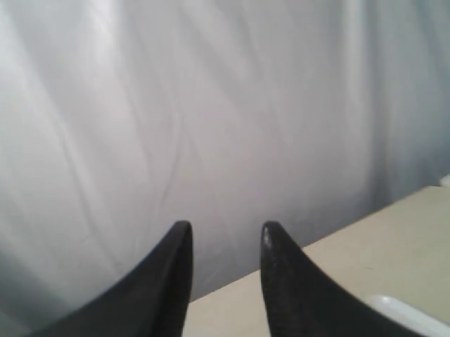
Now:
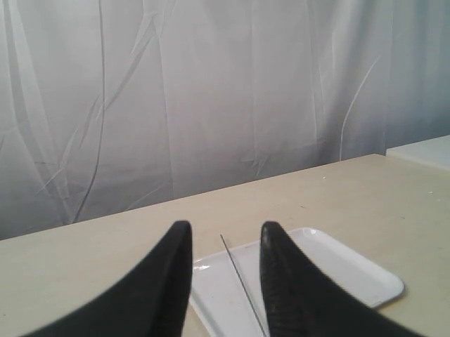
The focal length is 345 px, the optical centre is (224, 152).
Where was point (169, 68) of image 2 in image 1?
[210, 155]
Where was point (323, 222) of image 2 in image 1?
[390, 283]
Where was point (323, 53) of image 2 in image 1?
[349, 102]
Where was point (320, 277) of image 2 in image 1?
on the gripper
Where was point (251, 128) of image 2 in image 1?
[297, 188]
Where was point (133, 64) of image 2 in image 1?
[178, 160]
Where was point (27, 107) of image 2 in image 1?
[97, 220]
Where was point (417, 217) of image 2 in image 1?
out of view
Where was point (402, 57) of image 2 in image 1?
[432, 83]
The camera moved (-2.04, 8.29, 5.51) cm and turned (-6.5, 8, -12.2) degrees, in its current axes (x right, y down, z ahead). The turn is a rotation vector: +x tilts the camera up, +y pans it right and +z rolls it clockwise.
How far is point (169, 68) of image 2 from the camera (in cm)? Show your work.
Match in image 1: (210, 155)
Lens distortion: small
Without the rotation = (210, 155) rotated by (6.5, -8, 12.2) degrees = (165, 107)
Parallax in y = 107 - 68 = 39 px
Pixels from centre = 107 - 152 = -45 px
Depth = (focal length · move down - pixels from centre · move ahead) / parallax = (345 · 8.29 - (-45) · 5.51) / 39 = (2860.05 - (-247.95)) / 39 = 3108 / 39 = 79.7 cm
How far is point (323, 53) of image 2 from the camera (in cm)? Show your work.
Match in image 1: (349, 102)
Lens distortion: small
Without the rotation = (349, 102) rotated by (6.5, -8, 12.2) degrees = (310, 87)
Parallax in y = 87 - 53 = 34 px
Pixels from centre = 87 - 152 = -65 px
Depth = (focal length · move down - pixels from centre · move ahead) / parallax = (345 · 8.29 - (-65) · 5.51) / 34 = (2860.05 - (-358.15)) / 34 = 3218.2 / 34 = 94.7 cm
